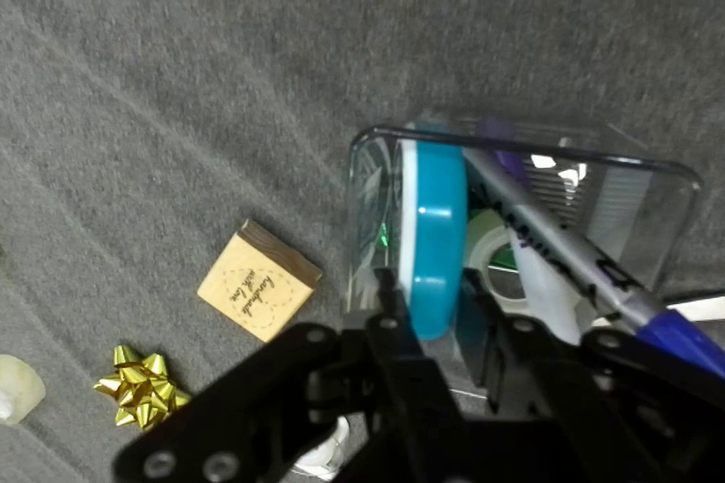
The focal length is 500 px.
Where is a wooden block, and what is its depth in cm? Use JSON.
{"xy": [261, 278], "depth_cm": 27.1}
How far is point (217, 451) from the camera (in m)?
0.085
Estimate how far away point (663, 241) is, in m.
0.225
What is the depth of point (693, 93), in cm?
19.7
